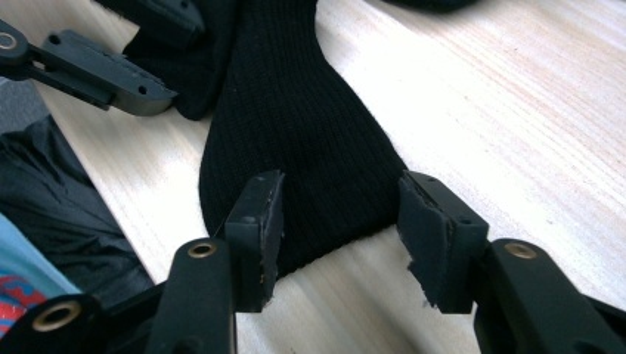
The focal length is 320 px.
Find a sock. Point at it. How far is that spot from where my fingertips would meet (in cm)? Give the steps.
Where the fingertips would meet: at (337, 195), depth ≈ 11.2 cm
Sock: at (294, 124), depth ≈ 10.1 cm
Ahead = object depth − fingertip depth = 10.1 − 11.2 = -1.1 cm
Right of the fingertips ≈ -1.4 cm
Down from the fingertips ≈ -2.3 cm
Straight-line distance = √(ahead² + right² + down²) = √((-1.1)² + (-1.4)² + (-2.3)²) = 2.9 cm
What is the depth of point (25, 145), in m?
0.205
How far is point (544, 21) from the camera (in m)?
0.132
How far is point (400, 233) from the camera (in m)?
0.097
